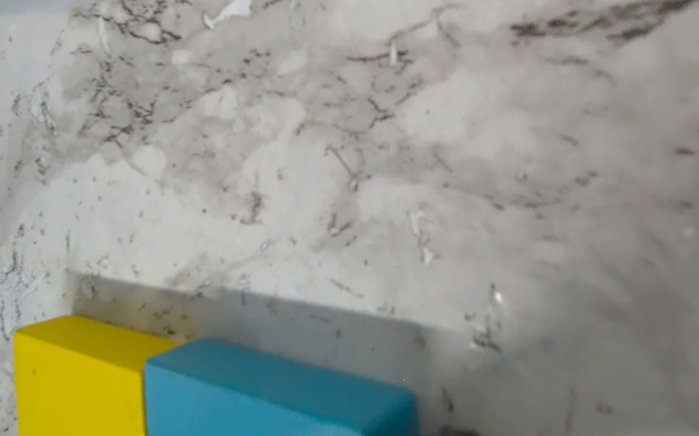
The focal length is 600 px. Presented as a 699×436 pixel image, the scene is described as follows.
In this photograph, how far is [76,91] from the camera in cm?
17.2

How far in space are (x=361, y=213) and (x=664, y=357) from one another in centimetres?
5.4

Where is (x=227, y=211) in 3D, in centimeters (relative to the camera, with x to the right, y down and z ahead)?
(-2.5, -0.2, 13.6)

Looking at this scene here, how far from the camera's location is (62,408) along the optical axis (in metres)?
0.162

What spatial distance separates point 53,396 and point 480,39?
0.134 meters

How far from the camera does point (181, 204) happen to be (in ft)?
0.481

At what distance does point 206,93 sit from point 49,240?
0.084 metres

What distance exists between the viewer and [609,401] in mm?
85

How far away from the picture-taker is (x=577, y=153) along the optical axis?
0.273ft

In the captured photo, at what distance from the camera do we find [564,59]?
82 millimetres

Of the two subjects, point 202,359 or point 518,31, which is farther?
point 202,359

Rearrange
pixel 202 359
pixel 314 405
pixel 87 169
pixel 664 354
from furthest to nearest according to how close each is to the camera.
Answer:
1. pixel 87 169
2. pixel 202 359
3. pixel 314 405
4. pixel 664 354

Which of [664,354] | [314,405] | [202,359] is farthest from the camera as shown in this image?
[202,359]

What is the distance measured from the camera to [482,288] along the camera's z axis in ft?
0.317

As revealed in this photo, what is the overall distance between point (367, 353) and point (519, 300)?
1.31 inches

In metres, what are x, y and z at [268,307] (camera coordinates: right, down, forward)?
(-0.016, 0.016, 0.131)

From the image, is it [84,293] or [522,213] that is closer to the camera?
[522,213]

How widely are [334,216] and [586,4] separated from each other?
0.058 meters

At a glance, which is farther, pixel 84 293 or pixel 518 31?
pixel 84 293

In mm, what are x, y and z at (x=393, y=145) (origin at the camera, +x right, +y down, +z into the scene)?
(8, -12, 104)

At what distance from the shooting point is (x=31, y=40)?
0.609ft

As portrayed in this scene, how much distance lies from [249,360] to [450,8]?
2.99 inches

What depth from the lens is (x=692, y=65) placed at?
7.1 centimetres
